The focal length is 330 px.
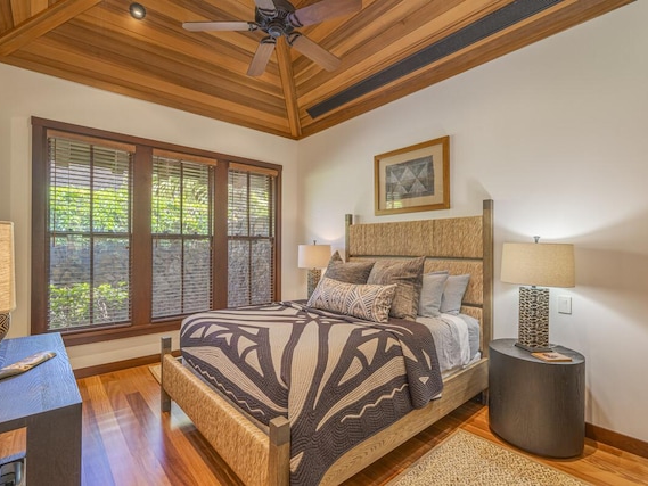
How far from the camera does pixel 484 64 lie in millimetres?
2938

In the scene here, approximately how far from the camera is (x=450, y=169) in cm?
319

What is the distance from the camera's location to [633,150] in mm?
2213

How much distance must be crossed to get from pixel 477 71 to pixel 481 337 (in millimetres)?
2336

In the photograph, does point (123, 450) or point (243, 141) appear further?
point (243, 141)

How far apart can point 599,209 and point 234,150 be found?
12.4 feet

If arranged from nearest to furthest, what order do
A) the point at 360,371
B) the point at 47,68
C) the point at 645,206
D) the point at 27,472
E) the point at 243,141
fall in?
the point at 27,472 → the point at 360,371 → the point at 645,206 → the point at 47,68 → the point at 243,141

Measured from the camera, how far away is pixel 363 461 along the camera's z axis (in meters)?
1.69

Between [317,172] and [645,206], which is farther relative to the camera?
[317,172]

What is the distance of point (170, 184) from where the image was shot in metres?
3.75

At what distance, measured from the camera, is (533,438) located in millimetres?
2072

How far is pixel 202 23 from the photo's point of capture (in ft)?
7.66

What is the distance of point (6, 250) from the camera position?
1.02 metres

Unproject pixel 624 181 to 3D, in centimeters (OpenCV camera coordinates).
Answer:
(197, -41, 224)

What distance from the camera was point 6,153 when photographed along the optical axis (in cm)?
279

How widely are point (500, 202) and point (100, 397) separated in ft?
12.4

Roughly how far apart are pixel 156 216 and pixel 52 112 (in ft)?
4.33

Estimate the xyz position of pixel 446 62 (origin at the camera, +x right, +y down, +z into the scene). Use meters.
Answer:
(1.13, -1.68, 3.09)

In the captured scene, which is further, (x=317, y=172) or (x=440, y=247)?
(x=317, y=172)

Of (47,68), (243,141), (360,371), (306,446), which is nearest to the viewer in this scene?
(306,446)

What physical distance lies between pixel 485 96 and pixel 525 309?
184cm

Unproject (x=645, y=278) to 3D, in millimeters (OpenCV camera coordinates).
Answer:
(2012, 221, 2149)

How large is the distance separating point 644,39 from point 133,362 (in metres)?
4.98
